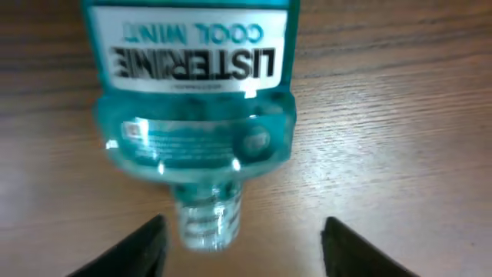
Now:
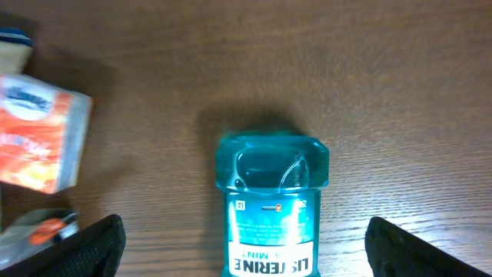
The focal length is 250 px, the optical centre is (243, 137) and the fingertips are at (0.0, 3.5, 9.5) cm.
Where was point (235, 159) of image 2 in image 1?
out of view
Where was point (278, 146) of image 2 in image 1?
out of view
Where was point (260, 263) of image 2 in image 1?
[171, 54]
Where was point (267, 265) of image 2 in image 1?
[186, 59]
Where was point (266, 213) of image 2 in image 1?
out of view
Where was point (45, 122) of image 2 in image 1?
out of view
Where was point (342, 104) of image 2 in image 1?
out of view
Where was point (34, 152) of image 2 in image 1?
out of view
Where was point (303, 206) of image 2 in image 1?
out of view
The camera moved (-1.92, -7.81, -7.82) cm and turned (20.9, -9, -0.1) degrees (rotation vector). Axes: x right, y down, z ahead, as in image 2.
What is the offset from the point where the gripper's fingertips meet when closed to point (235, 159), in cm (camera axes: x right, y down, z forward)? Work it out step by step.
Match in image 1: out of view, so can't triangulate
Estimated depth ~ 16.0 cm
Right of the camera = (x - centre x) * depth / focal length = (235 - 243) * 16.0 / 250 = -0.5 cm
Down from the camera = (y - centre y) * depth / focal length = (159 - 137) * 16.0 / 250 = 1.4 cm
From the fingertips = (right, down, depth) - fingertips = (-0.5, 1.4, 16.0) - (0.0, 3.5, 9.5) = (-0.5, -2.1, 6.5) cm
Between the fingers? no
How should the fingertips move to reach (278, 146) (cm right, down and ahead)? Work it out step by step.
Match in image 1: out of view, so can't triangulate
Estimated depth ~ 16.0 cm
Right of the camera = (x - centre x) * depth / focal length = (278 - 243) * 16.0 / 250 = 2.2 cm
Down from the camera = (y - centre y) * depth / focal length = (146 - 137) * 16.0 / 250 = 0.6 cm
From the fingertips = (right, down, depth) - fingertips = (2.2, 0.6, 16.0) - (0.0, 3.5, 9.5) = (2.2, -2.9, 6.5) cm
Between the fingers? no
